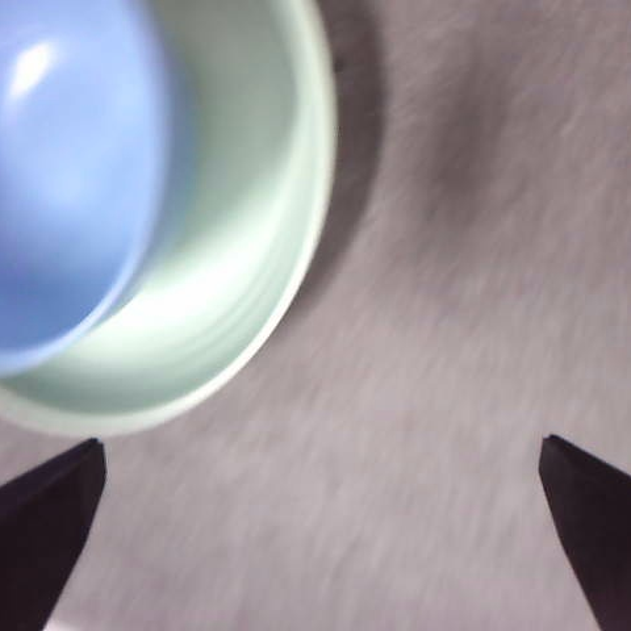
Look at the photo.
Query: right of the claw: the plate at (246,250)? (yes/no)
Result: No.
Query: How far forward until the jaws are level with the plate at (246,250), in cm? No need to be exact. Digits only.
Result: 11
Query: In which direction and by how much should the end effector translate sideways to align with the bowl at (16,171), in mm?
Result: 123 left
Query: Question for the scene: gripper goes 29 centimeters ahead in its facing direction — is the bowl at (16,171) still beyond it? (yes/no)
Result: No.
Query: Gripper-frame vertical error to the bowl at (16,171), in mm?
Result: 39 up
